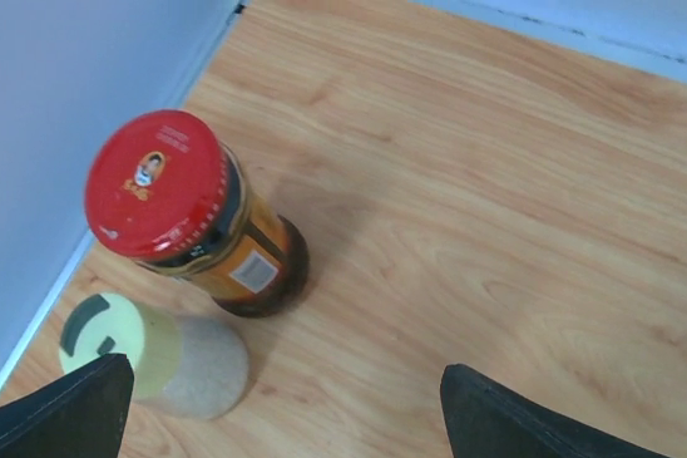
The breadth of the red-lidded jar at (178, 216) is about 2 inches.
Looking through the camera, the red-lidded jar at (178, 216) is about 8 inches away.
